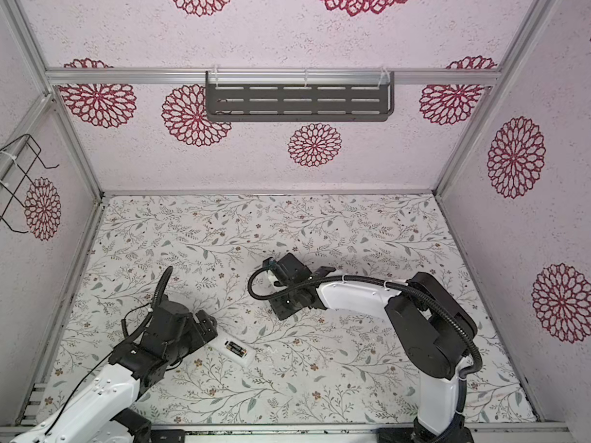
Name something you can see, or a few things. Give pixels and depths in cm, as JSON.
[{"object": "black AAA battery", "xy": [235, 348], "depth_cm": 87.7}]
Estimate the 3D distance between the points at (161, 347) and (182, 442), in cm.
26.3
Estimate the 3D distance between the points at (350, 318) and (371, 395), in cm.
18.8
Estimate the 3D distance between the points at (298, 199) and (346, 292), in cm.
63.2
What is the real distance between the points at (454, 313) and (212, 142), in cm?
83.3
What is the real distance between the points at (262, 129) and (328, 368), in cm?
69.3
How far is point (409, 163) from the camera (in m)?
1.205
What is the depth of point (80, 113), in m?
1.043
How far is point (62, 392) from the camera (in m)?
0.827
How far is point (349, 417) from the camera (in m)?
0.799
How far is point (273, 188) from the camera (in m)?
1.275
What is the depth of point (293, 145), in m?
1.150
